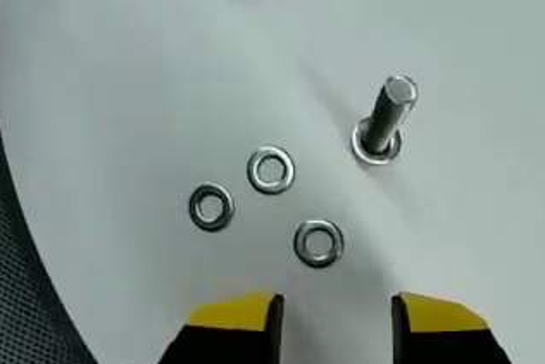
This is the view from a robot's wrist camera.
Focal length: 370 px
Question: will need to grip the washer at 318,259, how wide is it
Measure in centimetres. Round it. Reply in plain English.
Answer: The washer at 318,259 is roughly 2 cm across.

Question: What's the distance from my viewpoint to the washer at 318,259 in centimetres? Round it. Reply in plain English.
Answer: The depth of the washer at 318,259 is 14 cm.

